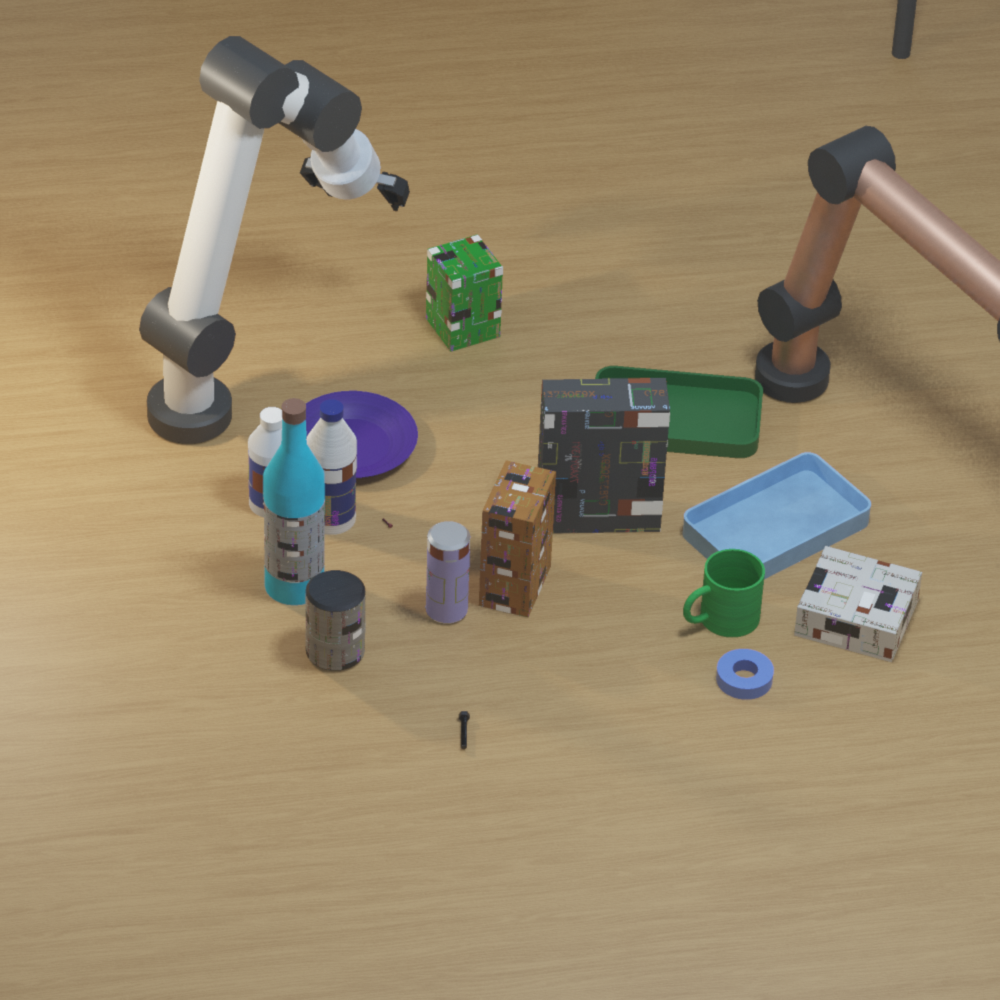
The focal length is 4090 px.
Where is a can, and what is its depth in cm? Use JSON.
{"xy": [335, 620], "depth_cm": 501.6}
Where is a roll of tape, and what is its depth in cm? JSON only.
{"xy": [742, 684], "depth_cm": 505.7}
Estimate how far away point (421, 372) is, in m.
5.504
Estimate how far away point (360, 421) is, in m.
5.420
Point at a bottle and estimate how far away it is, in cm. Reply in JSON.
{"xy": [336, 466], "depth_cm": 518.4}
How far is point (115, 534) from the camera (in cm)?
525.0
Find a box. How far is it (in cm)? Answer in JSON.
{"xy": [464, 292], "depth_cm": 547.6}
